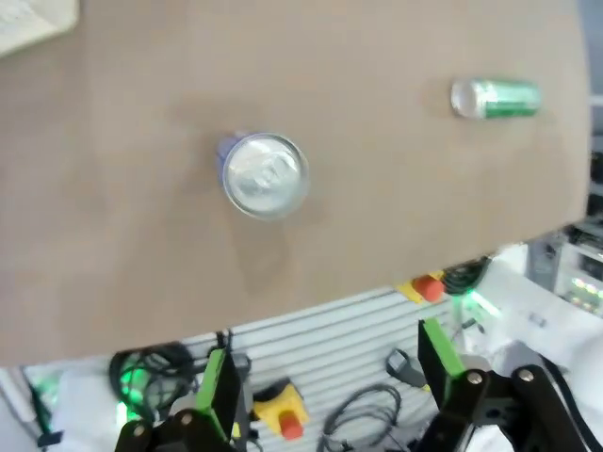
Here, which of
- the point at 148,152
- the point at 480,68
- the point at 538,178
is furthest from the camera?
the point at 538,178

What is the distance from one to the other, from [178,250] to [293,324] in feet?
0.951

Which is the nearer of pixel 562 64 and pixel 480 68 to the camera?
pixel 480 68

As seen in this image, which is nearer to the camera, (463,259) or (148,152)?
(148,152)

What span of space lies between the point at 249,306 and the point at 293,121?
0.668ft

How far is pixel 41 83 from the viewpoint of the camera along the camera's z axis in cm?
23.8

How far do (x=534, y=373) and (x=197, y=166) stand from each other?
0.307m

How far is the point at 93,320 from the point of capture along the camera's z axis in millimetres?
320

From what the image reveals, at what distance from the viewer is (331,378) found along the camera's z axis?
61.8 cm

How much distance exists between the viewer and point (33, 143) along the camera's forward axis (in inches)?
9.93

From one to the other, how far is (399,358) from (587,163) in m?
0.558

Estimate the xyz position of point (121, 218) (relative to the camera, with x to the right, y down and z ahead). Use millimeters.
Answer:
(-179, -12, 303)

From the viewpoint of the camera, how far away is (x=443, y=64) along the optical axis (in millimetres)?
355

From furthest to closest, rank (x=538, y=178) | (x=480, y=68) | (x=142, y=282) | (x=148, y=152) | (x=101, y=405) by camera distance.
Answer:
(x=538, y=178) → (x=101, y=405) → (x=480, y=68) → (x=142, y=282) → (x=148, y=152)

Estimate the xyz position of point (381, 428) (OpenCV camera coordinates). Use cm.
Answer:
(18.8, 47.4, 71.0)

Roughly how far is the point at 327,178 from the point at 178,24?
8.62 inches

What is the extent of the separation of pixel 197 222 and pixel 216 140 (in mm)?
83

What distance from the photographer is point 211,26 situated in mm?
276

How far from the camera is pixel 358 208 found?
0.376m

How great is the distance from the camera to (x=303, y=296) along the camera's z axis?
1.270 ft

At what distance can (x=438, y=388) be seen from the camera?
0.108m

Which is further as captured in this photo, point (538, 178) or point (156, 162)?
point (538, 178)

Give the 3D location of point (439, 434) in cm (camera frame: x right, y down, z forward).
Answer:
(3.6, 5.4, 7.4)
